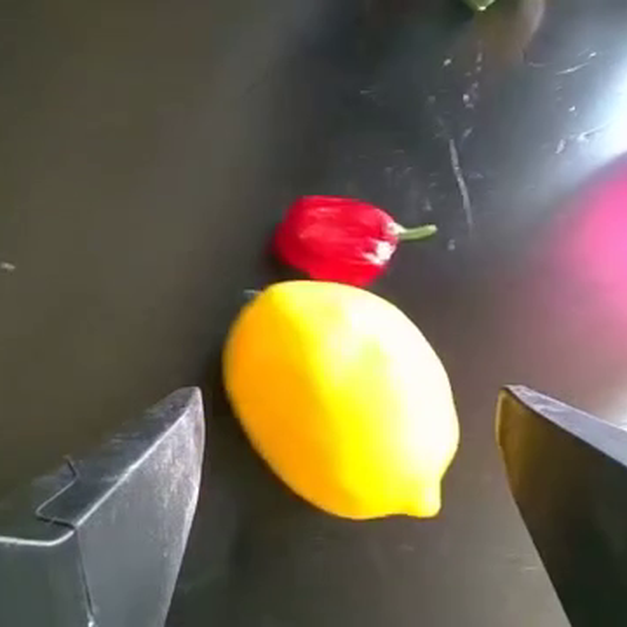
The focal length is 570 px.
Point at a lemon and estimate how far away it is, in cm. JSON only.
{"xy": [342, 401], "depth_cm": 13.4}
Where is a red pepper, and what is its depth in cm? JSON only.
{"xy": [337, 235], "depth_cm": 17.7}
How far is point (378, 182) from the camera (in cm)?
21.5
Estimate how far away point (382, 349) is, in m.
0.14
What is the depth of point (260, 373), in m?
0.14
